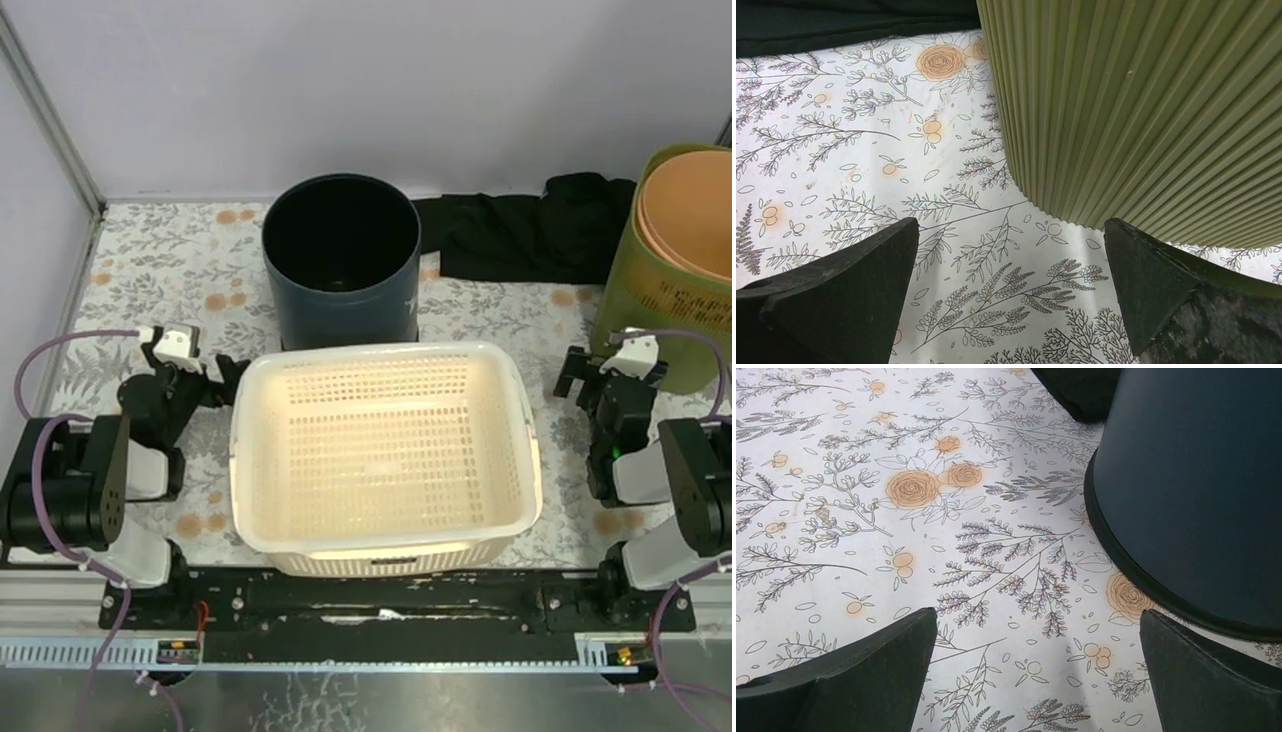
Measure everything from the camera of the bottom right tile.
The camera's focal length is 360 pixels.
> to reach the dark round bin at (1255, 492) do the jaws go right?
yes
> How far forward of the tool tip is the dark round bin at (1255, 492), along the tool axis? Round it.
Still 2 in.
